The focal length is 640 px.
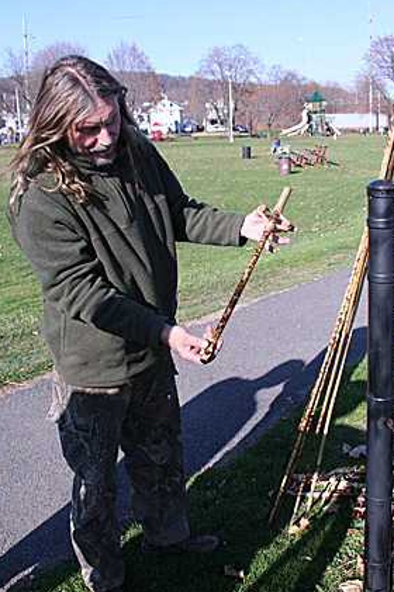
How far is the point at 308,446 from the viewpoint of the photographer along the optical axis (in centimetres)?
373

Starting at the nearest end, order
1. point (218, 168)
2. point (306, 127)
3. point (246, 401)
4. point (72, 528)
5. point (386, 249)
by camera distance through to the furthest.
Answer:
point (386, 249), point (72, 528), point (246, 401), point (218, 168), point (306, 127)

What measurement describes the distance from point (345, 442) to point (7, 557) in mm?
1964

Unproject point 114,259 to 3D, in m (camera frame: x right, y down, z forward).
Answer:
(-0.30, -0.13, 2.33)

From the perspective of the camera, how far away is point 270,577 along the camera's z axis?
273cm

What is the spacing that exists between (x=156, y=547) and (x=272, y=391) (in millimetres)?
1923

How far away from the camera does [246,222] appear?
109 inches

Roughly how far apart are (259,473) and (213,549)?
673mm

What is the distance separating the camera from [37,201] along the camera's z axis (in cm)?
214

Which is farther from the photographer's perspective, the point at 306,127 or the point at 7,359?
the point at 306,127

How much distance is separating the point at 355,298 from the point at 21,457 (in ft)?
7.24

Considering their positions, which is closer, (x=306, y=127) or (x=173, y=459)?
(x=173, y=459)

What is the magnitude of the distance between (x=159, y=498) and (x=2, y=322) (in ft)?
14.3

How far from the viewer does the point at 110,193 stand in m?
2.29

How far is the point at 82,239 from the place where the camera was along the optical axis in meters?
2.20

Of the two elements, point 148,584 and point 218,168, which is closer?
point 148,584

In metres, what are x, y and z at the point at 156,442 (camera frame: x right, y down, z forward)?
(-0.17, 0.62, 2.73)

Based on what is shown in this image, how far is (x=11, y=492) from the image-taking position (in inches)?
135

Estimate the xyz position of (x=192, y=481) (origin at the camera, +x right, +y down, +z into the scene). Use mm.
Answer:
(-25, 1006, 3491)

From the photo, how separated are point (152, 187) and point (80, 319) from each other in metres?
0.60

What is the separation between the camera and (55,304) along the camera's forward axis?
230 cm

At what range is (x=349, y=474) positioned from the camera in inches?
130

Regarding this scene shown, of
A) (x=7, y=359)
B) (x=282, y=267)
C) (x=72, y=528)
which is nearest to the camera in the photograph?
(x=72, y=528)
